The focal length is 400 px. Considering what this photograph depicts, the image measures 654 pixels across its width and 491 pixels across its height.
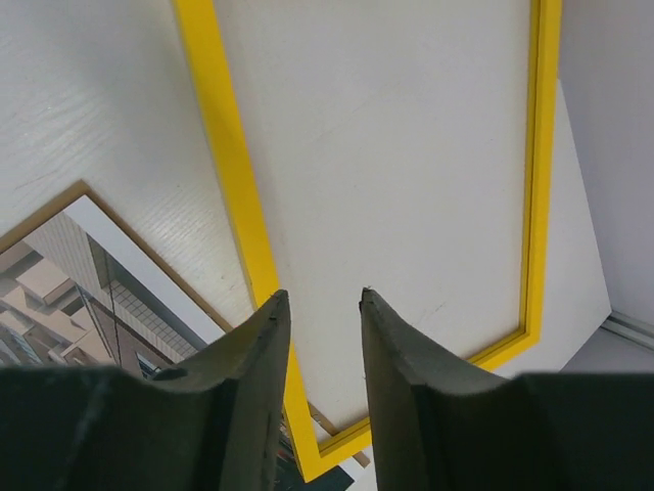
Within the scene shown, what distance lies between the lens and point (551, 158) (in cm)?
42.1

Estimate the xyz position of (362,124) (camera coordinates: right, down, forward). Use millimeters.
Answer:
(28, -102, 320)

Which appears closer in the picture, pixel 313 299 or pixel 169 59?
pixel 169 59

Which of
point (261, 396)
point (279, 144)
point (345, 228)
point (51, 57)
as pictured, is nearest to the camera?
point (261, 396)

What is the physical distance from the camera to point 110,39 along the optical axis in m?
0.231

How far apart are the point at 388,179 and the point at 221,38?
0.170 metres

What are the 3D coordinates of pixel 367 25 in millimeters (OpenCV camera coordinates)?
(30, -169, 297)

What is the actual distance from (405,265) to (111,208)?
0.252 meters

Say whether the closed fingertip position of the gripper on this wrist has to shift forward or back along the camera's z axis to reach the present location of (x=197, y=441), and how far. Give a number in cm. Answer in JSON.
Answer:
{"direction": "back", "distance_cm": 9.9}

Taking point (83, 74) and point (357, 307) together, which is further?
point (357, 307)

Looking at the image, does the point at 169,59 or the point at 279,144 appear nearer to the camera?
the point at 169,59

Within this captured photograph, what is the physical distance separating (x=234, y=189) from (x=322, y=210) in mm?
80

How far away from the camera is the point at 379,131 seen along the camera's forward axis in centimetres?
33.0

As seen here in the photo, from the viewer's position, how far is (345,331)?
37.3 centimetres

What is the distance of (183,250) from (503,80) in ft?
1.062

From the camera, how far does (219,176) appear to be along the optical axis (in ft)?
0.893

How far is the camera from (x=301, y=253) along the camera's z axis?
0.328 m

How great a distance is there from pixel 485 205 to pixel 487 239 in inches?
1.58

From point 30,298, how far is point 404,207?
0.289 m

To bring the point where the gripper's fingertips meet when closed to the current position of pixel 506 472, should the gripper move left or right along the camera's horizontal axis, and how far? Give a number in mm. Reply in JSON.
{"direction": "right", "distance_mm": 16}

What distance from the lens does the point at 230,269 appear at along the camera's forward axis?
0.998 feet

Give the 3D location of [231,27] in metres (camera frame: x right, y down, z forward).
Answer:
(-0.063, -0.146, 0.258)

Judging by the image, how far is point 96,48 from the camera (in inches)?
9.04

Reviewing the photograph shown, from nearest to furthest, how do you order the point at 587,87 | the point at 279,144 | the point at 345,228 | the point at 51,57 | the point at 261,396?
the point at 261,396
the point at 51,57
the point at 279,144
the point at 345,228
the point at 587,87

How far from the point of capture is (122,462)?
0.107 ft

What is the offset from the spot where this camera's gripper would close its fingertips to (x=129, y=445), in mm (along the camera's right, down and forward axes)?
(-16, -1, -116)

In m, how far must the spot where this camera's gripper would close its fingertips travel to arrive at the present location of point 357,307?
0.226
